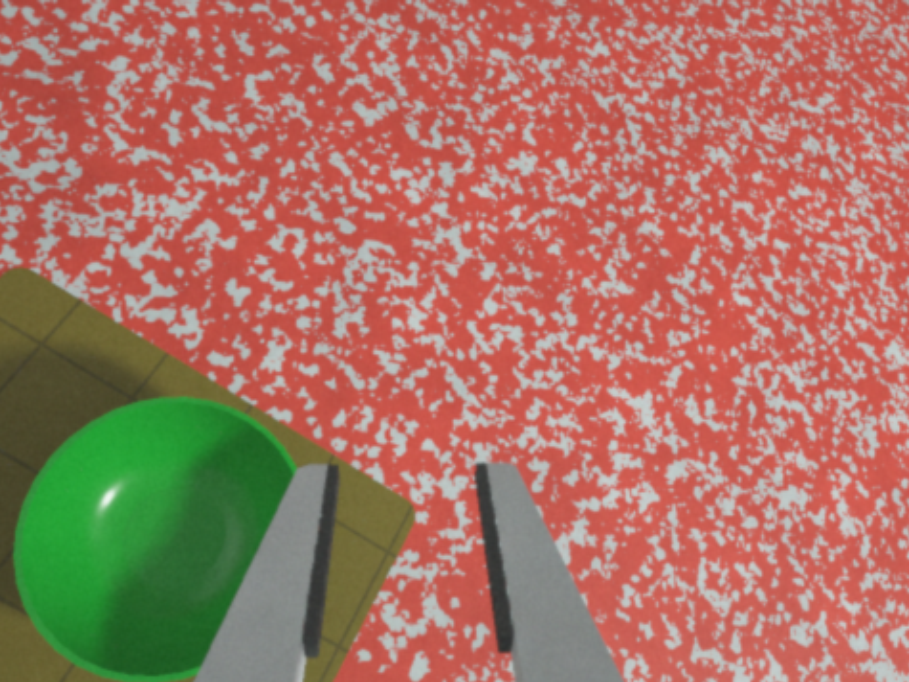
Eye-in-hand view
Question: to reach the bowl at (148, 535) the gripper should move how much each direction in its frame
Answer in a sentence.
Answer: To bring the fingertips to the bowl, the gripper must move 14.0 cm left, 18.1 cm down and 15.8 cm forward.

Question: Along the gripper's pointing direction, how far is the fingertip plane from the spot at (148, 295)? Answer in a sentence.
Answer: Depth-wise, along the approach, the spot at (148, 295) lies in front of the fingers by 26.4 cm.

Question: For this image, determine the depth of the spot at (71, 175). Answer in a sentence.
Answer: From where the picture was taken, the spot at (71, 175) is about 40.6 cm away.

